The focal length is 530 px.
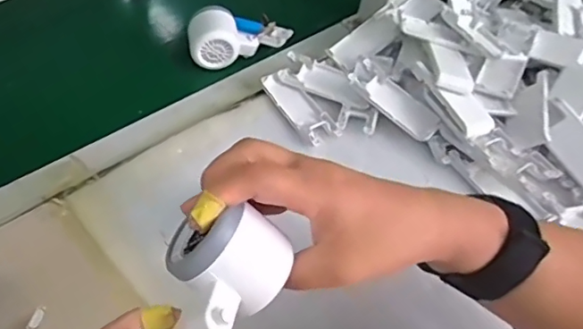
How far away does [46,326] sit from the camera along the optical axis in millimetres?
414

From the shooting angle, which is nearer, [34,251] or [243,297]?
[243,297]

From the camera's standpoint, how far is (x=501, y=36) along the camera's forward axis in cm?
64.9

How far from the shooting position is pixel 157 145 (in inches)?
21.40

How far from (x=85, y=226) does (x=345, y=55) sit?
36.0 centimetres

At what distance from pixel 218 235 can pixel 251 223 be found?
0.020m

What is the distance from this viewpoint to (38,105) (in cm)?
88.6

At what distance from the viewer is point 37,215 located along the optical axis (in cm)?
47.4

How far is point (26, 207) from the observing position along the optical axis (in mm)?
475

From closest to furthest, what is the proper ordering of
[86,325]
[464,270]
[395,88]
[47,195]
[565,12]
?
[464,270]
[86,325]
[47,195]
[395,88]
[565,12]

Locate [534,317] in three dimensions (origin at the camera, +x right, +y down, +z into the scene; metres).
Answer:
(0.142, 0.092, 0.354)

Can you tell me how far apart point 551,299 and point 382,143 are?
27.2 centimetres

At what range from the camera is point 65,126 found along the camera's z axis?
910 millimetres

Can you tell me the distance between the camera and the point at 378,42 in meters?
0.661

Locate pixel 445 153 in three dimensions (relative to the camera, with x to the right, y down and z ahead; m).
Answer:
(0.152, -0.011, 0.585)

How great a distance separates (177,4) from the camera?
2.958 ft

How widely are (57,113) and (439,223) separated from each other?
2.563 ft

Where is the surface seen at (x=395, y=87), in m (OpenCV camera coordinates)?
(0.107, -0.084, 0.608)

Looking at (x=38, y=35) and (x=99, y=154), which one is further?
(x=38, y=35)

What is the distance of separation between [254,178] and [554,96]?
1.402 ft

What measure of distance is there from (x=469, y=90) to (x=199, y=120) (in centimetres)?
27.9

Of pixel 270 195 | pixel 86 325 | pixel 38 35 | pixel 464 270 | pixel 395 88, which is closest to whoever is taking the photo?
pixel 270 195

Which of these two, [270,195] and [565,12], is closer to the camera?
[270,195]
